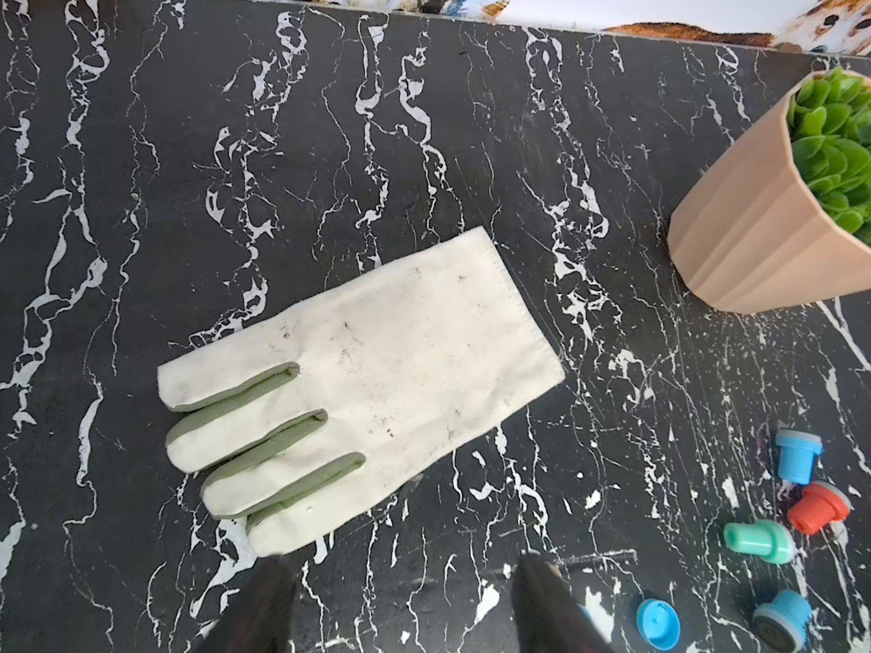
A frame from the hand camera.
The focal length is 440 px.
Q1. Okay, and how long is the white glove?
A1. Around 24.7 cm.

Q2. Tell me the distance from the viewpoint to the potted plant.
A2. Around 28.6 cm.

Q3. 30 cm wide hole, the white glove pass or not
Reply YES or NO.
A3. YES.

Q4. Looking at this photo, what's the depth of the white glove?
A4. Around 28.8 cm.

